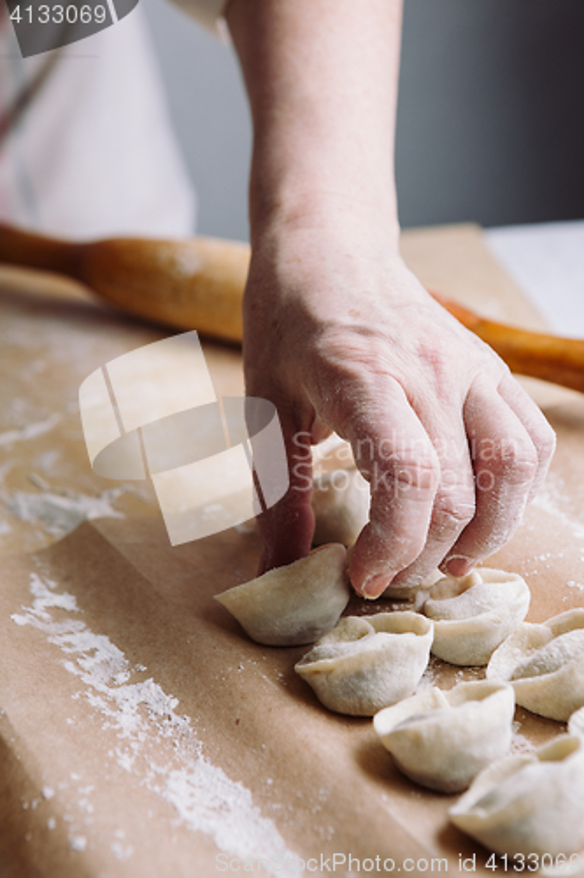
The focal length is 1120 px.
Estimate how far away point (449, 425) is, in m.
0.432
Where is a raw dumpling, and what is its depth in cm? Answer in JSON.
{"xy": [449, 733], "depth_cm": 38.4}
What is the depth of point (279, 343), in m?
0.471
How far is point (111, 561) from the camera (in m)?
0.519
